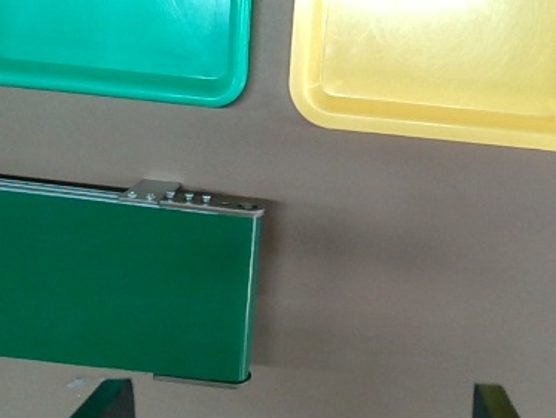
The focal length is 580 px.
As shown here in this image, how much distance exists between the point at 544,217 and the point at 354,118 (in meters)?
0.199

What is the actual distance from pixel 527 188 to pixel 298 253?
0.713 feet

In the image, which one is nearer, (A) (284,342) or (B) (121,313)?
(B) (121,313)

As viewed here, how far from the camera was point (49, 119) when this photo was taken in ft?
1.761

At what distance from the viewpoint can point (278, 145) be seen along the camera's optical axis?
1.688 feet

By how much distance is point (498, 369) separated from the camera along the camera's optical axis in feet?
1.800

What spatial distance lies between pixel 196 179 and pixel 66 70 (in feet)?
0.470

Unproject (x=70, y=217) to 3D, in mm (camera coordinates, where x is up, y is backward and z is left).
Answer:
(-7, -483, 164)

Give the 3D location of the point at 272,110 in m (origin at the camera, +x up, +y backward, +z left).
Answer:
(0.086, -0.507, 0.003)

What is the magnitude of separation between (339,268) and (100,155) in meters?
0.241

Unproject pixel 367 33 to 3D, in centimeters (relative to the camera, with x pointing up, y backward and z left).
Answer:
(14.8, -47.6, -7.6)

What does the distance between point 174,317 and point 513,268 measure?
307 mm

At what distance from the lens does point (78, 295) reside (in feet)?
1.646

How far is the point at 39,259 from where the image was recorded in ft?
1.629

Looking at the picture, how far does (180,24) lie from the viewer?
1.625ft

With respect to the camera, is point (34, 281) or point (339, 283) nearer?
point (34, 281)

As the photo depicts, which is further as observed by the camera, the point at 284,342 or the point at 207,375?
the point at 284,342

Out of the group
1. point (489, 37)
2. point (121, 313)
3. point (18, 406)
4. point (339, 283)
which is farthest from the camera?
point (18, 406)

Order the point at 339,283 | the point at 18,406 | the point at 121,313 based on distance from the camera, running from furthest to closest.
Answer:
1. the point at 18,406
2. the point at 339,283
3. the point at 121,313

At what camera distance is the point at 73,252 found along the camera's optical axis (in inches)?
19.34

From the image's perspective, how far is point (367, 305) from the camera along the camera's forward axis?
54.6 cm

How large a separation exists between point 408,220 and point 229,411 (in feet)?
0.882

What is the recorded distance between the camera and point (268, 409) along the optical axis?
23.38 inches
